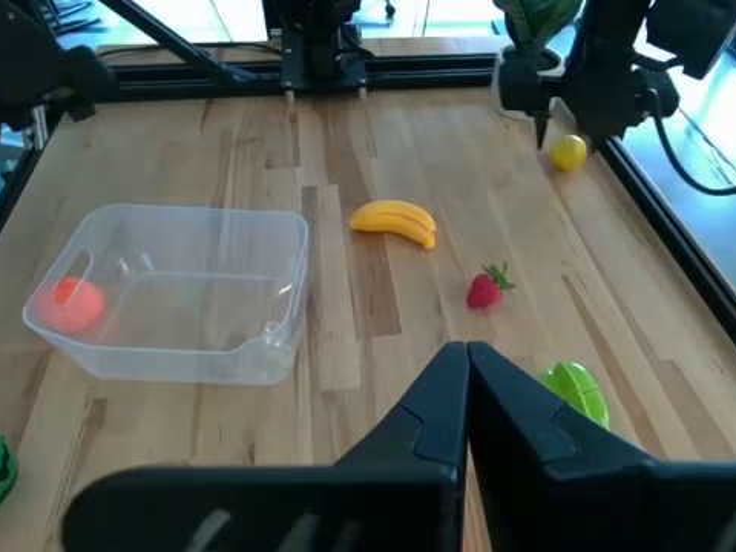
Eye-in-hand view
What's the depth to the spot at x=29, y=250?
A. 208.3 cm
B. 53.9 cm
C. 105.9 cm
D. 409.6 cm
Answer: B.
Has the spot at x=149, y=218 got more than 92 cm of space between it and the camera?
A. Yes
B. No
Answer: B.
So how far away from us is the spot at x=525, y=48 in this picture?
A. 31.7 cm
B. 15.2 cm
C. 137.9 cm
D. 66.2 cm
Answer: D.
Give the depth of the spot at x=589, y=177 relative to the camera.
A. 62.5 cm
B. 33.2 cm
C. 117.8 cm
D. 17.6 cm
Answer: A.
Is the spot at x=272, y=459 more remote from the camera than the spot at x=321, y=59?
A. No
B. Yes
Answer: A.
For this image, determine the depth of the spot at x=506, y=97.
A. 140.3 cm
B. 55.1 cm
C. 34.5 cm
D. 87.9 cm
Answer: B.
